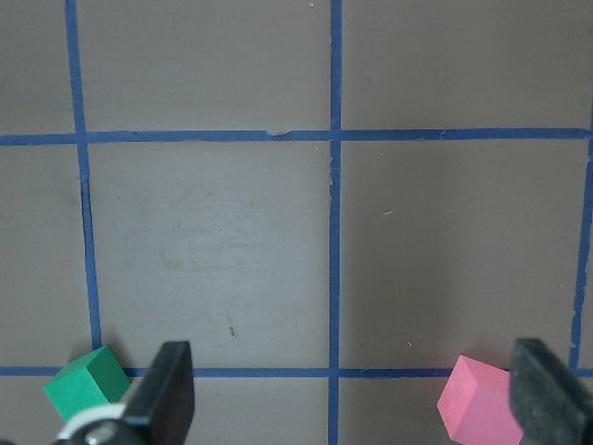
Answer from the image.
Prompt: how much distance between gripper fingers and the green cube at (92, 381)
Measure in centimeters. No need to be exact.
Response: 40 cm.

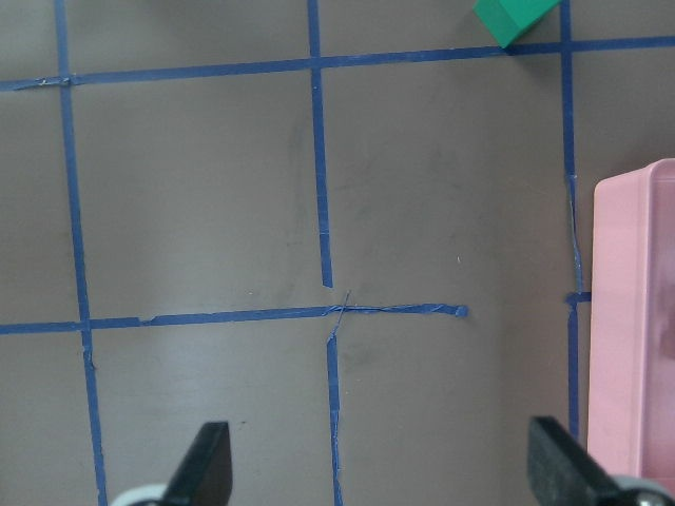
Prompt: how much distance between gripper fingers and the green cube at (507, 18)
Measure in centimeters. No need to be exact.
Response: 39 cm.

